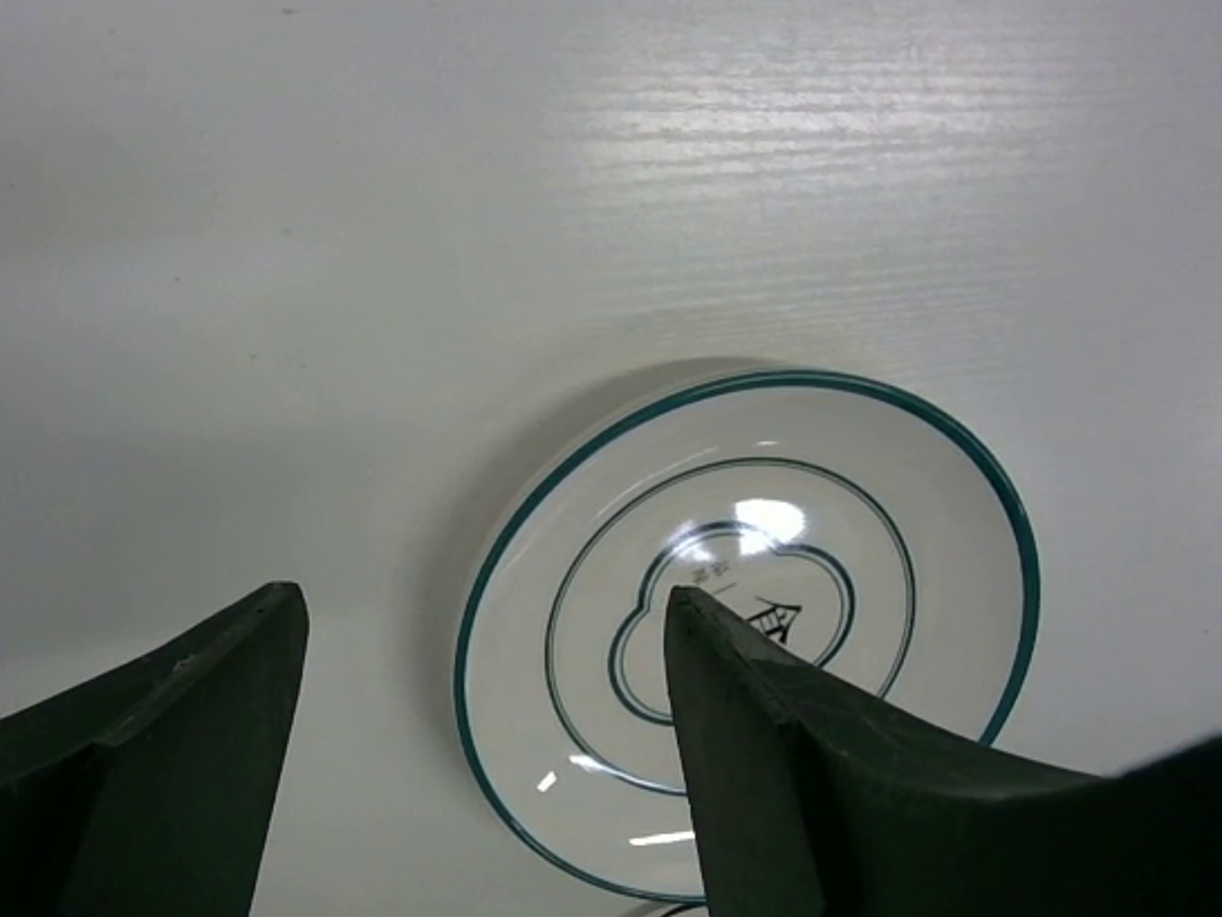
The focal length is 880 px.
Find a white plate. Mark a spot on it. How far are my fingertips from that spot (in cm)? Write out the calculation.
Where the fingertips would meet: at (480, 602), depth: about 14.9 cm
White plate: at (819, 498), depth: about 28.3 cm
Ahead = object depth - fingertip depth = 28.3 - 14.9 = 13.4 cm
Right of the fingertips: about 10.4 cm
Down from the fingertips: about -1.9 cm
Distance = sqrt(ahead^2 + right^2 + down^2) = sqrt(13.4^2 + 10.4^2 + (-1.9)^2) = 17.1 cm
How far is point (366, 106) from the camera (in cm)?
23.2
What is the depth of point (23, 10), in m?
0.214
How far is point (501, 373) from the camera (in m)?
0.262
